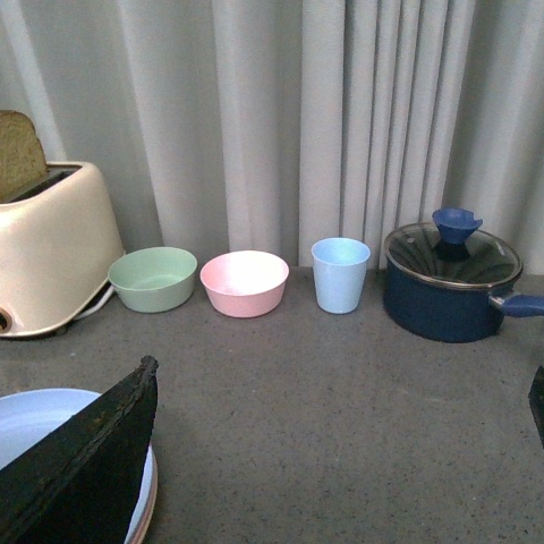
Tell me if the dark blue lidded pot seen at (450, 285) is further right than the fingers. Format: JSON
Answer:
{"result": true}
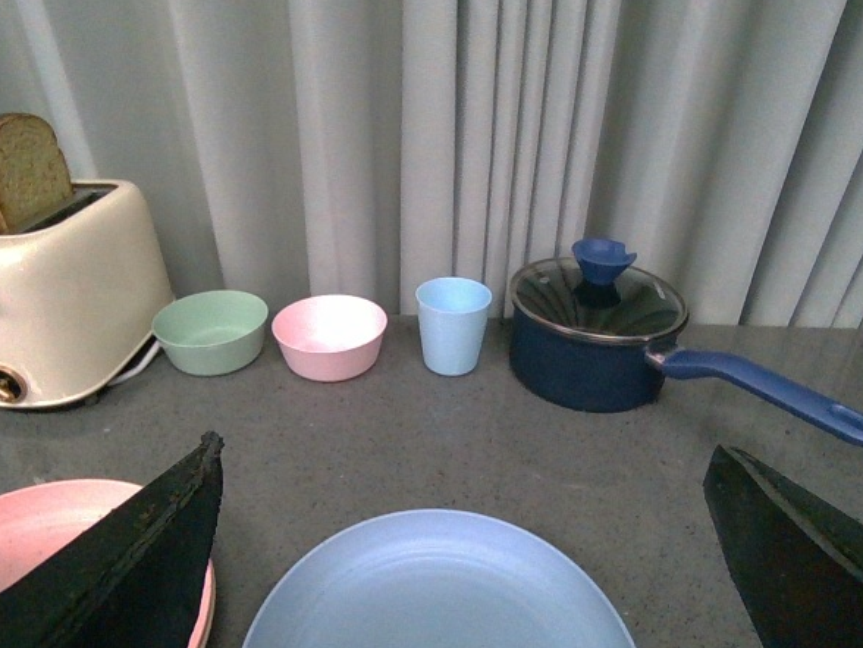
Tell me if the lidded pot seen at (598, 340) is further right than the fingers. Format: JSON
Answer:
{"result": true}
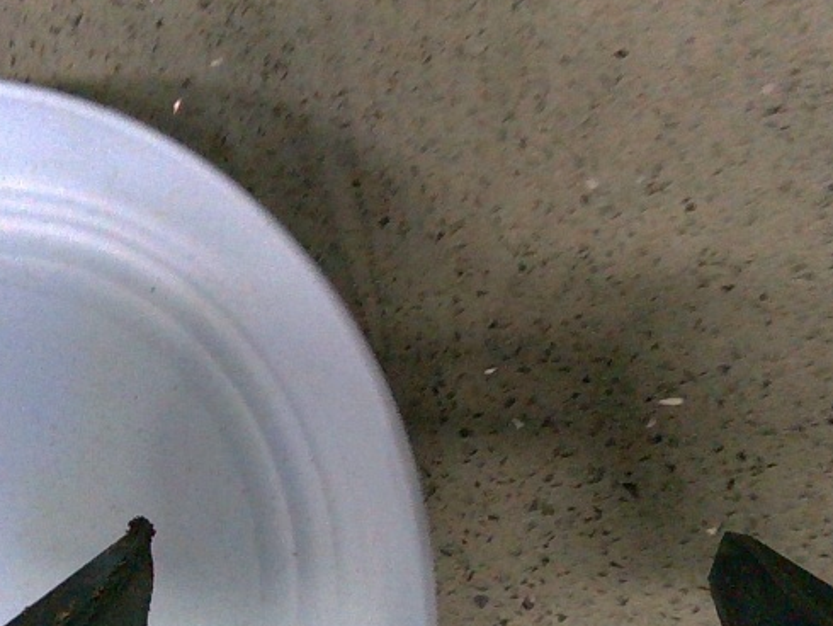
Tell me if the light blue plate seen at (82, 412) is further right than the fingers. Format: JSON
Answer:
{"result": false}
